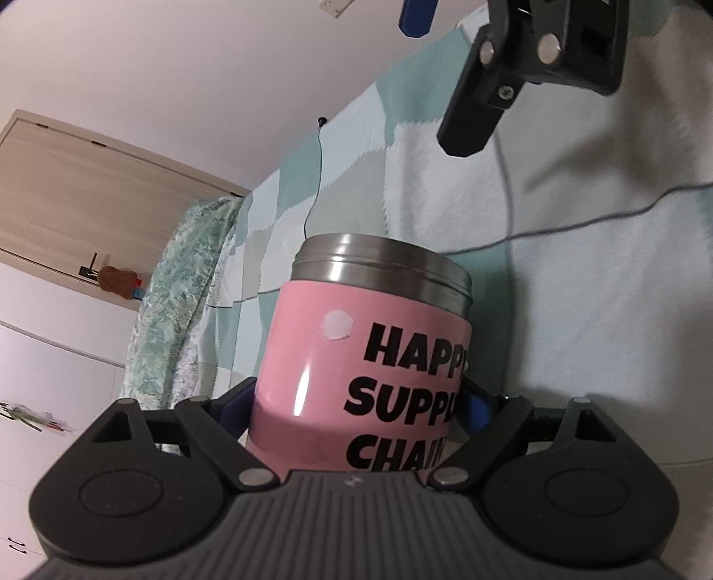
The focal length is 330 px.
Query: Give a pixel on a pink cup, and its distance along the optical axis in cm. Return JSON.
Result: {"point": [370, 370], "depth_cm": 9.9}
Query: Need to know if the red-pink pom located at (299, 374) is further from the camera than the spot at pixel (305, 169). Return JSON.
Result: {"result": null}
